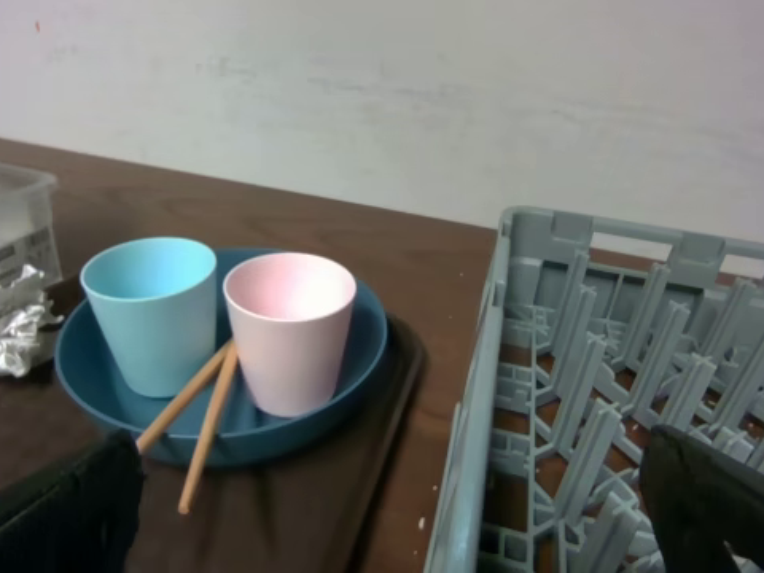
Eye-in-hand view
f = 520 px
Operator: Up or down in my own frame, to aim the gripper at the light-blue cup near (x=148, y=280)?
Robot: Down
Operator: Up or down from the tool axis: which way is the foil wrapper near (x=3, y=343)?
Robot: Down
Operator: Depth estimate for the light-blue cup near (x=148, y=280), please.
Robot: Approximately 33.2 cm
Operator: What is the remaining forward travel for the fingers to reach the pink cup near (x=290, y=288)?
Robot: Approximately 22.4 cm
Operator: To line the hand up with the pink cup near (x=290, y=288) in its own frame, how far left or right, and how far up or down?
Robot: 5.7 cm to the left / 6.7 cm down
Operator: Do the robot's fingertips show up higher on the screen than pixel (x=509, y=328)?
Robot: No
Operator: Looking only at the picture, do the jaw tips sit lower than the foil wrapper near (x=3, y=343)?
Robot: Yes
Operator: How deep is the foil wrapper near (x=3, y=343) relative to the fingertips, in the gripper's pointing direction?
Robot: Approximately 19.4 cm
